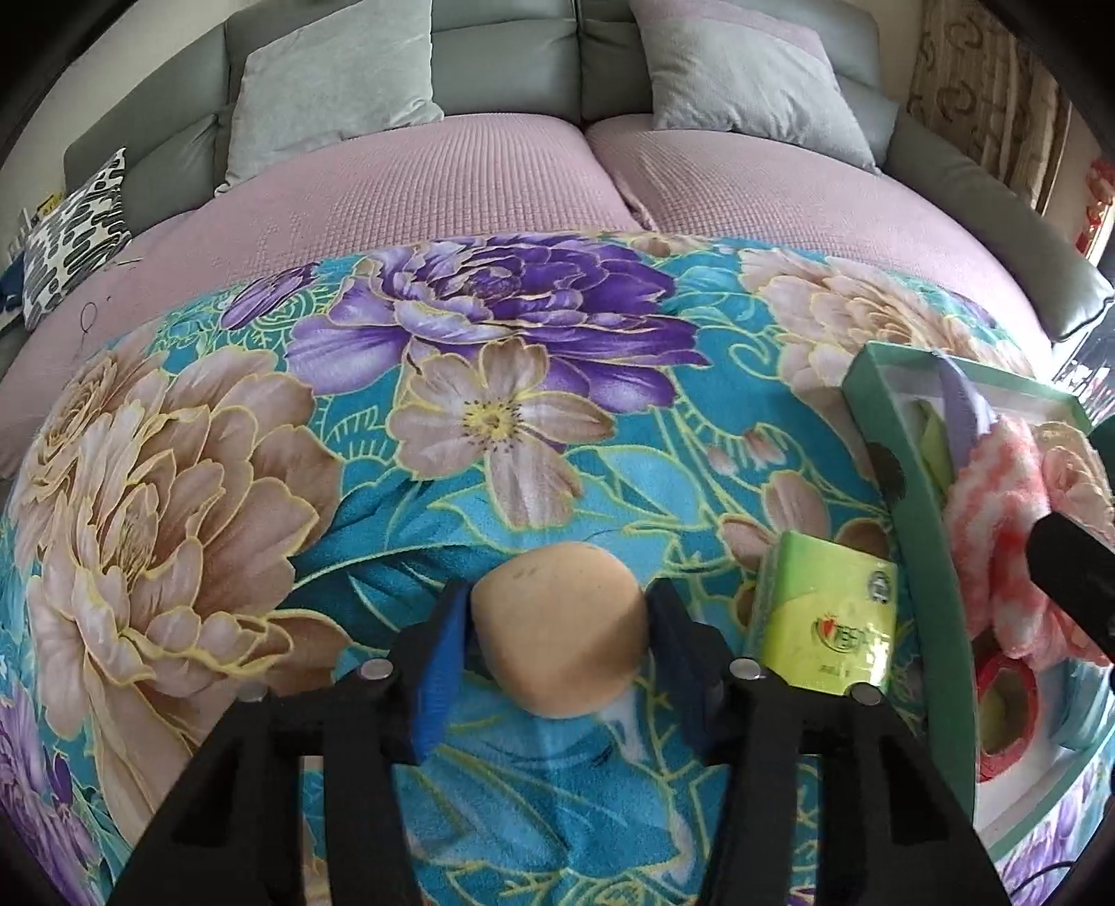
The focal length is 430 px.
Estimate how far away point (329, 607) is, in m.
0.12
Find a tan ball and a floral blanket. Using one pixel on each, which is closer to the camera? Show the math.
Tan ball: pixel (559, 617), depth ≈ 10.6 cm
Floral blanket: pixel (257, 486), depth ≈ 14.4 cm
Depths: 10.6 < 14.4
Closer: tan ball
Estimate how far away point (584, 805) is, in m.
0.09
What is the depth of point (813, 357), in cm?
18.1
